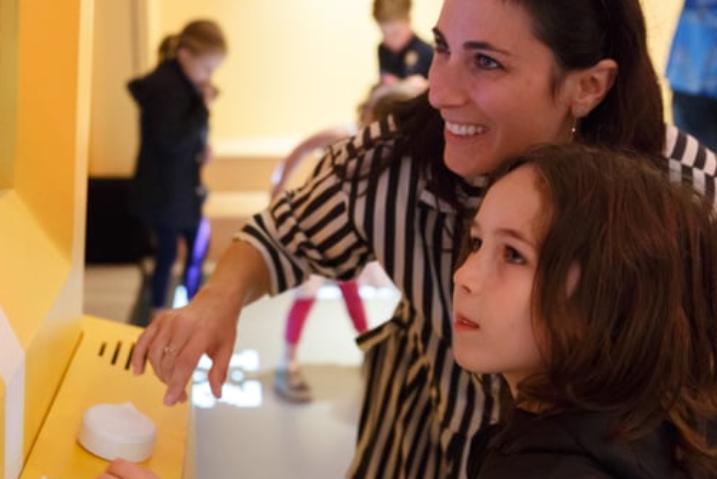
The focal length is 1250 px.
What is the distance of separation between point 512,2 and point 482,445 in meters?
0.47

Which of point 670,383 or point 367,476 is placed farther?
point 367,476

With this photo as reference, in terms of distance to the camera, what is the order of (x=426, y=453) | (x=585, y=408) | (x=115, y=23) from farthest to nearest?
(x=115, y=23), (x=426, y=453), (x=585, y=408)

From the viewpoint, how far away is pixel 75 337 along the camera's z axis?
176 cm

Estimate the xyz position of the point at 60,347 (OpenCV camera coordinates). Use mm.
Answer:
(-392, 143, 1617)

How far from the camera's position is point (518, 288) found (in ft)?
3.50

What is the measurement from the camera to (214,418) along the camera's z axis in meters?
3.95

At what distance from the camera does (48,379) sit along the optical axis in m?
1.52

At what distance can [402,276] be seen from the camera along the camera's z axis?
1.55m

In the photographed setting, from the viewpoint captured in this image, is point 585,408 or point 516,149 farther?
point 516,149

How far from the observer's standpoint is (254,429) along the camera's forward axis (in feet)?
12.6

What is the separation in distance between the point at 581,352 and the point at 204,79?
374 centimetres

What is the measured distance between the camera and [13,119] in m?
1.55

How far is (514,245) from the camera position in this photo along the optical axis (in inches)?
42.6

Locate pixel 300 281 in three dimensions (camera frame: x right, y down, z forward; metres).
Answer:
(-0.08, 0.05, 1.61)

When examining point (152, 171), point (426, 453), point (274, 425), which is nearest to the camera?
point (426, 453)

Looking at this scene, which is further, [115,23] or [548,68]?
[115,23]

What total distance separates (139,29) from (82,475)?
4841 mm

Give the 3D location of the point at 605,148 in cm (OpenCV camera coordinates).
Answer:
(22, -8, 114)

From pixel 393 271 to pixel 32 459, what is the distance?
1.62 feet

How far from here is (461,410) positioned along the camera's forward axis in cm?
154

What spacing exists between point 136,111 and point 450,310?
494 centimetres

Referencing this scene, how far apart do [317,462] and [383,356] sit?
1909 mm
